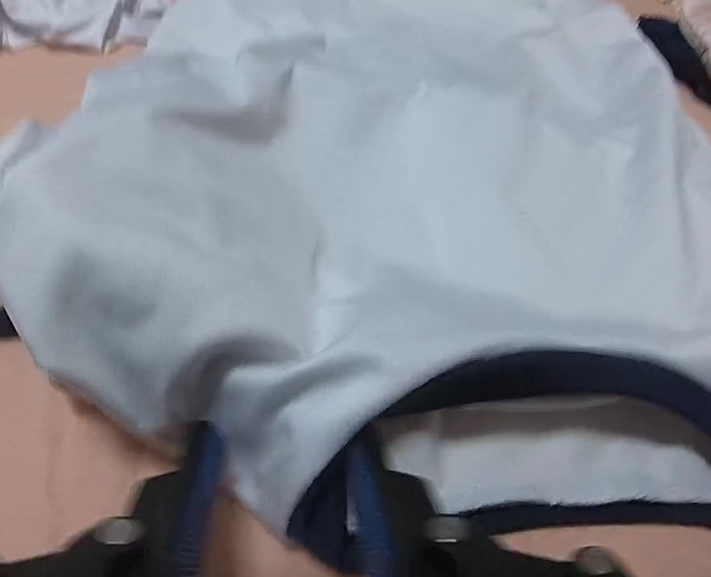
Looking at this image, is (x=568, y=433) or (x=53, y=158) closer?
(x=53, y=158)

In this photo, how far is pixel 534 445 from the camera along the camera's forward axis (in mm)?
155

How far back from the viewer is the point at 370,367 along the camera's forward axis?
12.0cm

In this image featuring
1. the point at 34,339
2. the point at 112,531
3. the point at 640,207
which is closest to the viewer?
the point at 112,531

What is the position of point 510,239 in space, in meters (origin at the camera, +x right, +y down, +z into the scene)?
(0.060, -0.019, 0.187)

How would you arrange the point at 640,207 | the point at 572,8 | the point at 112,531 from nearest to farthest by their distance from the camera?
the point at 112,531, the point at 640,207, the point at 572,8

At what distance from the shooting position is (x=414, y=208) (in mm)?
189

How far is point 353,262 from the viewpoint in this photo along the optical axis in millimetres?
164

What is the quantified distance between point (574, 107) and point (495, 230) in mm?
133

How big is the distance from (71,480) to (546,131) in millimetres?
256

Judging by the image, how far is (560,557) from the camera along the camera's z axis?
0.142 metres

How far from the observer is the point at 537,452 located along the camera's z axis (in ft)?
0.499

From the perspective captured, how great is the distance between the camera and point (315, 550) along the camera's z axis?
0.126 meters

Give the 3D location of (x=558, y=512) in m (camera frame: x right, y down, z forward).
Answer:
(0.070, 0.072, 0.145)

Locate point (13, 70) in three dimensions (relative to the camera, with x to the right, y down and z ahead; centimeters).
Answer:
(-21.7, -14.8, 24.9)

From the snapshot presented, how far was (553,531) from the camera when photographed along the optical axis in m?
0.147

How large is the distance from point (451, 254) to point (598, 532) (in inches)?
4.52

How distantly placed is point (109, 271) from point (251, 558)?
0.092 meters

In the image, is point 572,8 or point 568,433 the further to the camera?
point 572,8

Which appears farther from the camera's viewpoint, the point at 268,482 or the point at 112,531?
the point at 268,482

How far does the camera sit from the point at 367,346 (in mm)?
125

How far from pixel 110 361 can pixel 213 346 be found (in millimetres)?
27

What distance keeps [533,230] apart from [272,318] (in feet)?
0.388
